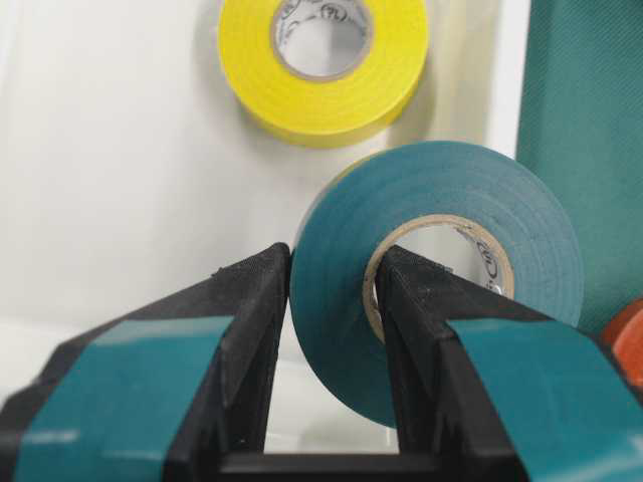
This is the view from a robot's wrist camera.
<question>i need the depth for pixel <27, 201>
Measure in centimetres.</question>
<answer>Roughly 24.9 cm</answer>
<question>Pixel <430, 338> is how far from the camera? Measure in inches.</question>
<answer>Roughly 3.6 in</answer>
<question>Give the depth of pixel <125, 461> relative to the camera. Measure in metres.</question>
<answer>Roughly 0.066 m</answer>
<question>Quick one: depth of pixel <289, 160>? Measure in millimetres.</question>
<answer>Roughly 239 mm</answer>
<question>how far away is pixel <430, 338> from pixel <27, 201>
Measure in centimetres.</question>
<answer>Roughly 20.6 cm</answer>
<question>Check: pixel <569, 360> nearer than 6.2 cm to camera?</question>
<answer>Nope</answer>
